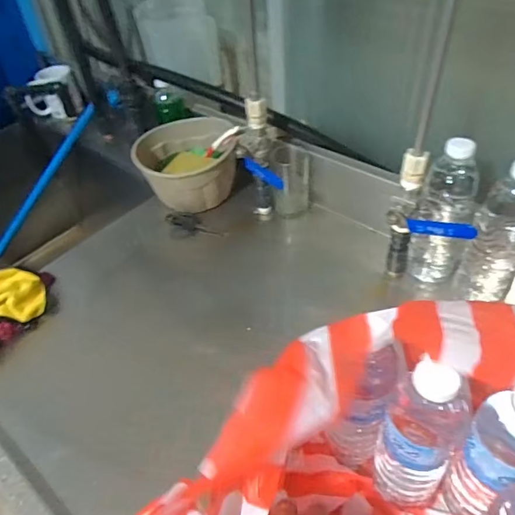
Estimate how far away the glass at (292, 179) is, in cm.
78.5
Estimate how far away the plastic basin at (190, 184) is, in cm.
82.3
